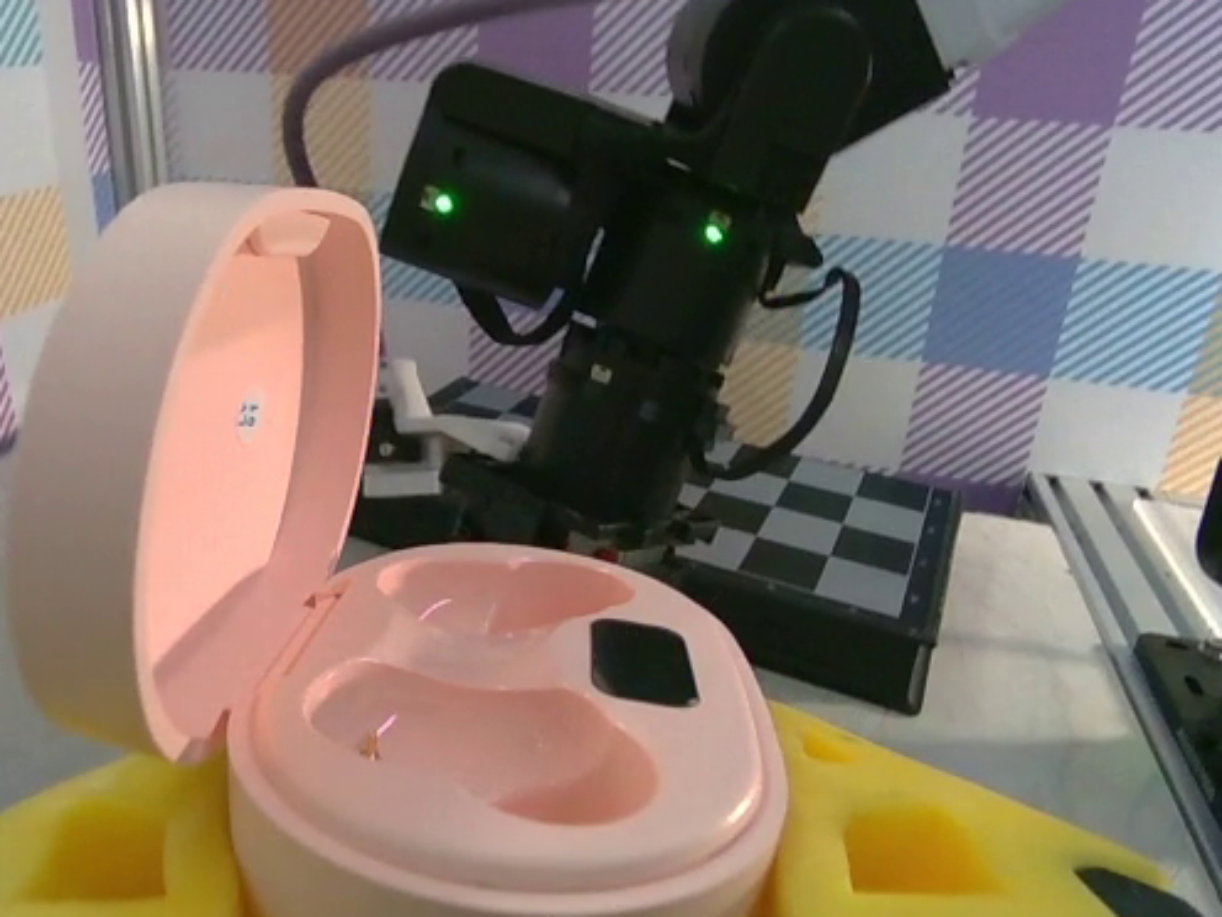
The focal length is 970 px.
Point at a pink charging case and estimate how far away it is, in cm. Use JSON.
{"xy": [508, 772], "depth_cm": 6.5}
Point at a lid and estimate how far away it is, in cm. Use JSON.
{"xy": [208, 363], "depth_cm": 8.0}
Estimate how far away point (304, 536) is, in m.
0.102
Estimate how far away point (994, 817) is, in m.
0.067
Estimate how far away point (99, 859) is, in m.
0.069
